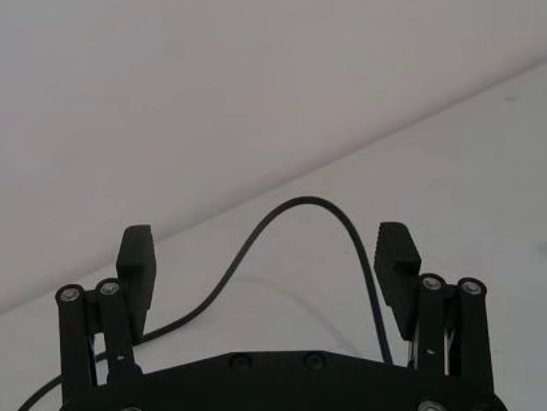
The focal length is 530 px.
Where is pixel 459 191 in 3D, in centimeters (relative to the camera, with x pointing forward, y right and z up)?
(42.0, 14.6, 1.1)

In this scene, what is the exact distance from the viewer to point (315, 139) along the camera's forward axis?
0.492m

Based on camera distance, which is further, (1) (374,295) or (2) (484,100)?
(2) (484,100)

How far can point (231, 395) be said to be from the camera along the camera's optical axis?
0.112 meters

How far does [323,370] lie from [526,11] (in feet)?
1.895

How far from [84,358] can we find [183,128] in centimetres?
30.2

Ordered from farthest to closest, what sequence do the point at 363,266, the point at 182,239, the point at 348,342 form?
1. the point at 182,239
2. the point at 363,266
3. the point at 348,342

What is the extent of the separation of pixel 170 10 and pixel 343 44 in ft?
0.544

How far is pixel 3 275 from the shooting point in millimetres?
386

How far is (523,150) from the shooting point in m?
0.461

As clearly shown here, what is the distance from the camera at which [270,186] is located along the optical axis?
481mm

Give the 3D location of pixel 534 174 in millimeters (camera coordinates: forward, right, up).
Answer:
(427, 208, 25)

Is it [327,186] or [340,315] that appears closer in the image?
[340,315]

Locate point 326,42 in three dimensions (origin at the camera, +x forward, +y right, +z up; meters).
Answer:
(0.460, 0.046, 0.144)

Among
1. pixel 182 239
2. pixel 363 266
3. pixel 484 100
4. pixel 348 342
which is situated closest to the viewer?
pixel 348 342

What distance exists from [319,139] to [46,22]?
25.7 centimetres

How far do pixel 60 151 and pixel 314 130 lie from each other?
225 mm

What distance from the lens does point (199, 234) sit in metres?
0.439

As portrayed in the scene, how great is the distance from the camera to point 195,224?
453mm

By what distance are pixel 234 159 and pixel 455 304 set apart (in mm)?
320

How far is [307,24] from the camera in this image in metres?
0.444

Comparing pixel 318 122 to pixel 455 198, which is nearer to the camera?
pixel 455 198

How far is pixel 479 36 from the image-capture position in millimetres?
547
